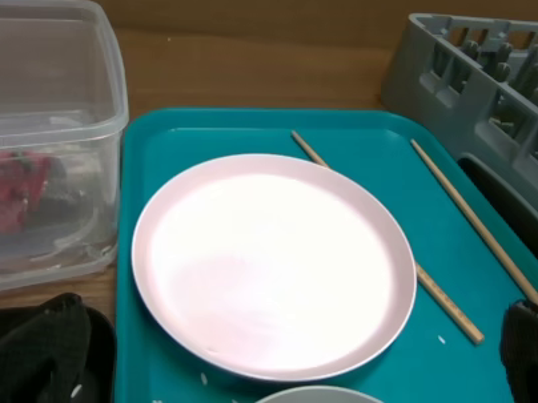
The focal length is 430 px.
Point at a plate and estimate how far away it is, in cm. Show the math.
Location: (276, 275)
Edge pixels: (133, 268), (414, 268)
Span in pixels = 414 − 133 = 281 px
True span ≈ 18.0 cm
Distance from the camera = focal length × true span ÷ span in pixels = 430 × 18.0 ÷ 281 = 27.5 cm
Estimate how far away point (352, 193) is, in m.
0.341
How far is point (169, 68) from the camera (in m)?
0.489
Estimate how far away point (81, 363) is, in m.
0.093
